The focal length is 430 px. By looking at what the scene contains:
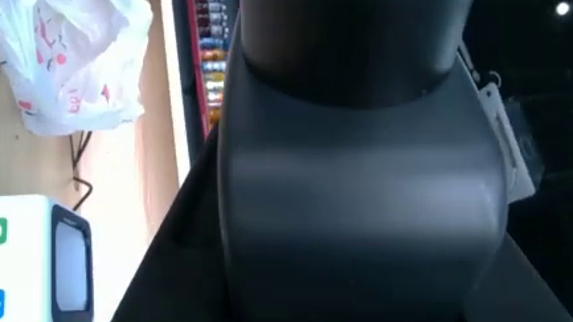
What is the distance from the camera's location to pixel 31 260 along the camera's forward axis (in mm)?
286

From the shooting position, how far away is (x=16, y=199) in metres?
0.296

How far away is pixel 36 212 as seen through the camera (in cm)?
29.7

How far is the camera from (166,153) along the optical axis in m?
0.796

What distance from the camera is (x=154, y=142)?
799 mm

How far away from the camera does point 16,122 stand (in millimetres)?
458

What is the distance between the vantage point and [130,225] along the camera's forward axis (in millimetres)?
743

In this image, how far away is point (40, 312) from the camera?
0.913 ft

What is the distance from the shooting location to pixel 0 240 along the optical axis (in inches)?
11.15
